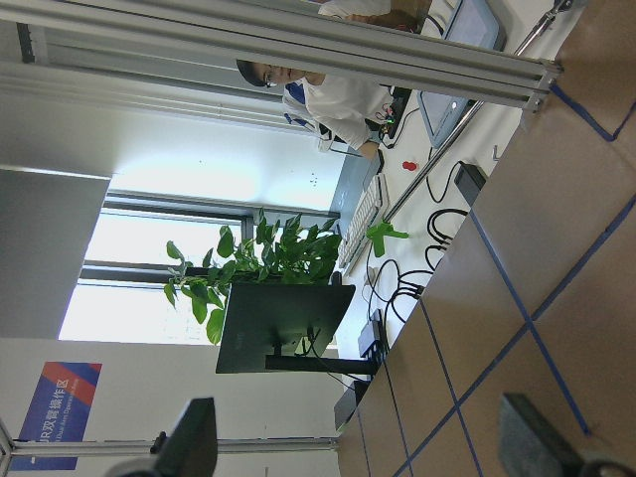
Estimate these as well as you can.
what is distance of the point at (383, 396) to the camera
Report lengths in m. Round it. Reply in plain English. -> Estimated at 1.1 m.
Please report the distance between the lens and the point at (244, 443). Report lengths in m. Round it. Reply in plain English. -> That's 1.3 m.
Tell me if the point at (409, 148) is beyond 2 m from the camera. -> no
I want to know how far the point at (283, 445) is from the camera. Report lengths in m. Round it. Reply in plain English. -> Close to 1.4 m.
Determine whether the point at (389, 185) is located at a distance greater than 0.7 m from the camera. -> yes
